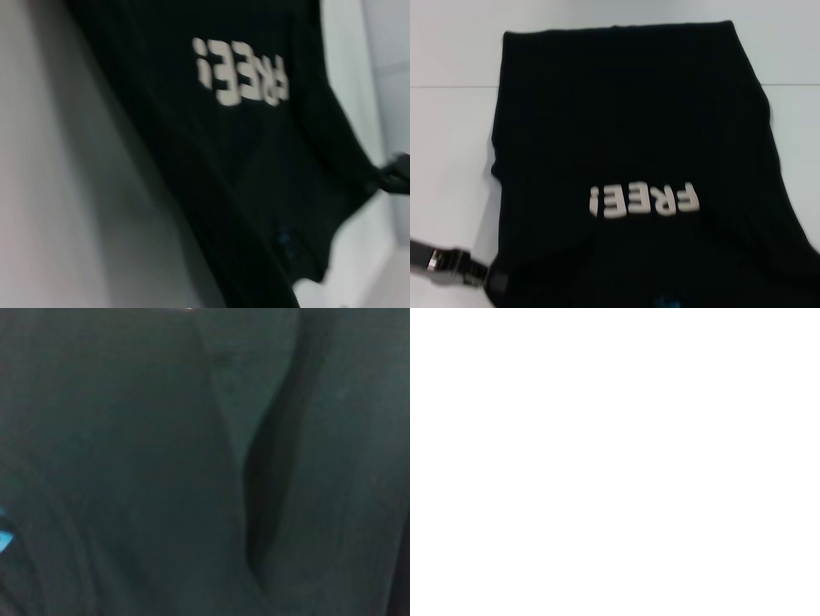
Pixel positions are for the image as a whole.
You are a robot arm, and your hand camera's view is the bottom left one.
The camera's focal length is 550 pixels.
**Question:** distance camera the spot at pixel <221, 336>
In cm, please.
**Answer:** Estimated at 27.9 cm.

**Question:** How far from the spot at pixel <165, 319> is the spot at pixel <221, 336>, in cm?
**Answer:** They're about 3.2 cm apart.

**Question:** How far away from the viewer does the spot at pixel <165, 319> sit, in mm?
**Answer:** Close to 289 mm.

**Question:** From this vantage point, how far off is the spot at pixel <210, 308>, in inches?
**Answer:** 11.1 in, roughly.

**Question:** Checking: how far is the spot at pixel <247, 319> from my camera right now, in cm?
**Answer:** Roughly 27.9 cm from the viewpoint.

